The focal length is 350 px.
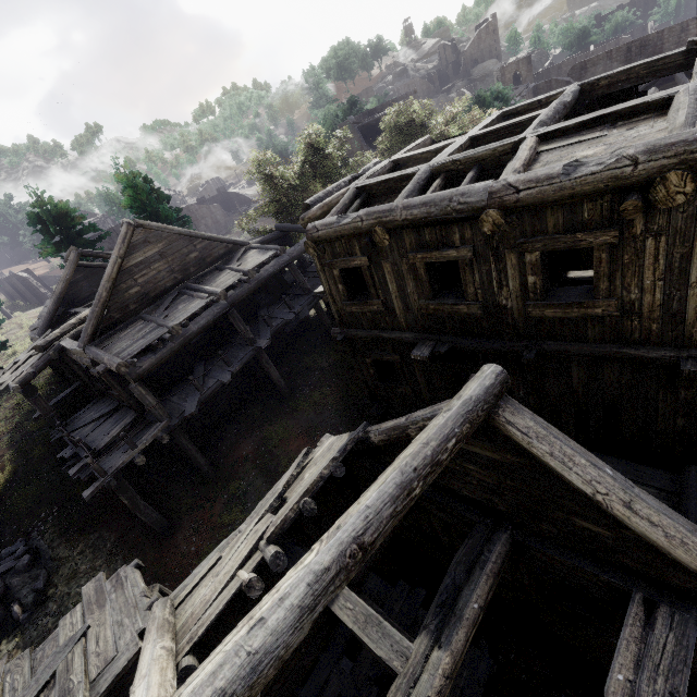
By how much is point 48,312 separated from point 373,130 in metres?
34.8

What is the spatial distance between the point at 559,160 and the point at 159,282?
14.6m

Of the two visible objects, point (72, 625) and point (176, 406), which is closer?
point (72, 625)

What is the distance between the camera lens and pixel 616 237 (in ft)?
15.7

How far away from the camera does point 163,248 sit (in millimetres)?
14766

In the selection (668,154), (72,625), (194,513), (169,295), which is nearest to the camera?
(668,154)

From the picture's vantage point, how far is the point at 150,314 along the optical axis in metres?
14.1

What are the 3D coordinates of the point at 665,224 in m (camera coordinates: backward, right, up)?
(-4.45, 4.05, 1.58)

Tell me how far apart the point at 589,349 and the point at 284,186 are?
16985 millimetres

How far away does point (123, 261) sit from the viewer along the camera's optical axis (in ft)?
45.0

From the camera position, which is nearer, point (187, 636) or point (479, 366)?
point (187, 636)

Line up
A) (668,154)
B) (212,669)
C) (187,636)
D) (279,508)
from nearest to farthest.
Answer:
(212,669), (668,154), (187,636), (279,508)

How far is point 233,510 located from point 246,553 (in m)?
7.84

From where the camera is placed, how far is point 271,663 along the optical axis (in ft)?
8.87

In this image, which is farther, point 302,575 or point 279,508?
point 279,508

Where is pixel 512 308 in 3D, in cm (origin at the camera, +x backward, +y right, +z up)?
(-646, 304, 74)

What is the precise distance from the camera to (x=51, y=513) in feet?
48.2

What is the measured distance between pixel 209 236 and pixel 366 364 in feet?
35.2

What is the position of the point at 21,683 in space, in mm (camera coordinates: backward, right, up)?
(-6734, -6324, -6471)

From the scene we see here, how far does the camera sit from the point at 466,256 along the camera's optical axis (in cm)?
629

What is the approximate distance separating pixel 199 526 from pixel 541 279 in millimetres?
13484

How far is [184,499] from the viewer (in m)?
13.8

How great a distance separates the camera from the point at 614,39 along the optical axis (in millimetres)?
70812
